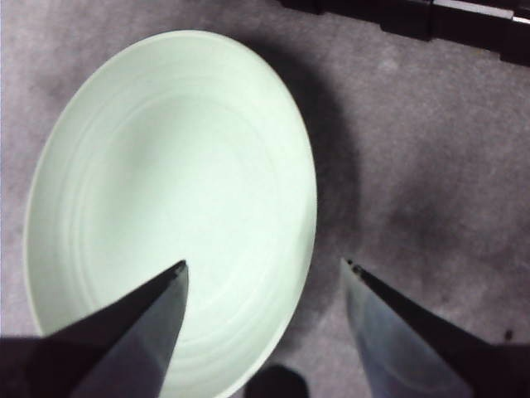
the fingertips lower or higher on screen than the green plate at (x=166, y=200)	lower
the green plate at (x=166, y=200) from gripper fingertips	0.121m
